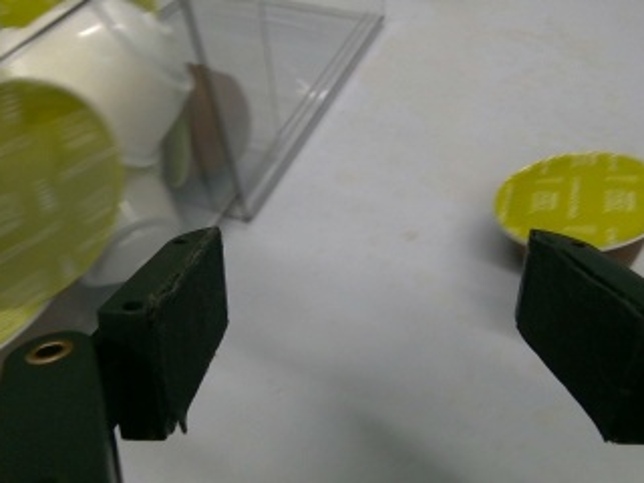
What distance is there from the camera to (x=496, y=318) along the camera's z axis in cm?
16.0

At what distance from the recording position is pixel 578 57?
260mm

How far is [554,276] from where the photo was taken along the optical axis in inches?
3.24

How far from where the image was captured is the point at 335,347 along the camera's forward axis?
0.512 ft

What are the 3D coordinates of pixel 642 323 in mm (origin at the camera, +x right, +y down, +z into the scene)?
(48, 12, 63)

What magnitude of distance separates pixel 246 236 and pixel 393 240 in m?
0.06

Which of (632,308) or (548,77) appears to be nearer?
(632,308)

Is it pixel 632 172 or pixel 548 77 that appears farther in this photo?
pixel 548 77

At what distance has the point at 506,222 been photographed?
0.566 ft

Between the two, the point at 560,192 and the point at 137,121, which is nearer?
the point at 137,121

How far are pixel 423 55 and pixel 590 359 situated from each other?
235 mm

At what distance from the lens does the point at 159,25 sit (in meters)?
0.13

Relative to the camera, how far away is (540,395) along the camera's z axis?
0.14 m

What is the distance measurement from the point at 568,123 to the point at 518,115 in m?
0.03

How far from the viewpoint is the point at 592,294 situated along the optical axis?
73mm

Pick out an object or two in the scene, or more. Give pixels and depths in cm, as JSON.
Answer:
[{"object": "box", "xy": [242, 111], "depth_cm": 18.6}, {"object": "capsule", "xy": [584, 200], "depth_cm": 16.8}]

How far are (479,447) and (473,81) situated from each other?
7.77 inches

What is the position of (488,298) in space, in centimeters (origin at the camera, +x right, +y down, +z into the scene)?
(6.4, 2.2, 16.5)
